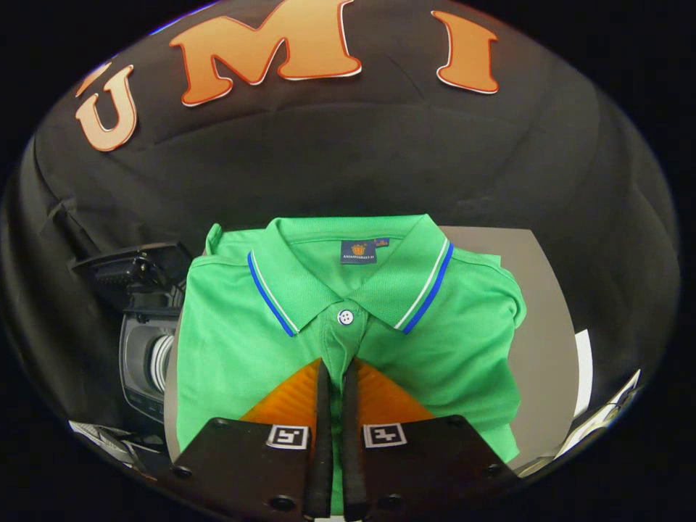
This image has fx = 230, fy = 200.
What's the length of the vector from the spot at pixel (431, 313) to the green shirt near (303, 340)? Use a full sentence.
The Euclidean distance from the spot at pixel (431, 313) to the green shirt near (303, 340) measures 95 millimetres.

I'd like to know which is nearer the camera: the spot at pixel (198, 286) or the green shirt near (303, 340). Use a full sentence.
Checking the spot at pixel (198, 286) against the green shirt near (303, 340), the one with less depth is the green shirt near (303, 340).

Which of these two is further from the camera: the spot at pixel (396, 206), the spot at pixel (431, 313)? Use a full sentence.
Depth comparison of the spot at pixel (396, 206) and the spot at pixel (431, 313): the farther is the spot at pixel (396, 206).

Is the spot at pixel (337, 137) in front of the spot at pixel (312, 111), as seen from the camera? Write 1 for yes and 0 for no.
0

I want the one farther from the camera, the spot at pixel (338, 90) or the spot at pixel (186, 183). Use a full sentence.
Given the spot at pixel (338, 90) and the spot at pixel (186, 183), the farther one from the lens is the spot at pixel (186, 183).

